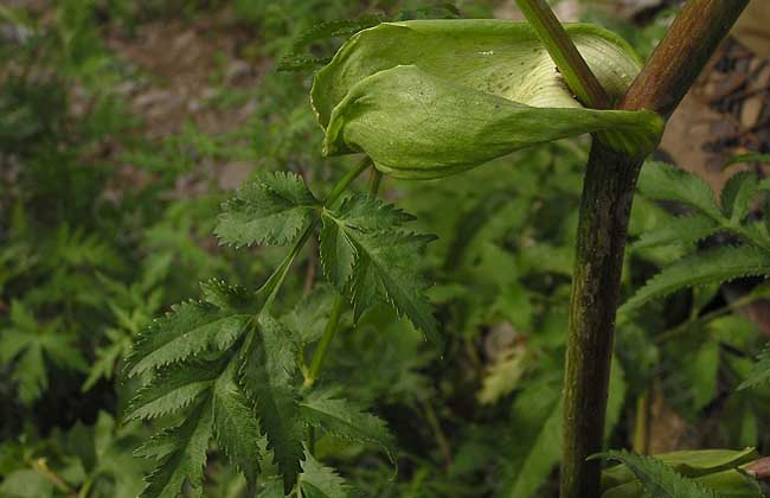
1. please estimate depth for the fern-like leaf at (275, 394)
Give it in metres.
0.453 metres.
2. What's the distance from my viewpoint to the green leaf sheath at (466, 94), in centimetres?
43.1 centimetres.
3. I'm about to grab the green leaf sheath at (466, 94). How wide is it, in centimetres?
5.2 centimetres.
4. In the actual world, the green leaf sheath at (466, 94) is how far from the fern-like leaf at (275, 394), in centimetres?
12.4 centimetres.
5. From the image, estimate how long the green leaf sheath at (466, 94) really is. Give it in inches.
4.7 inches.
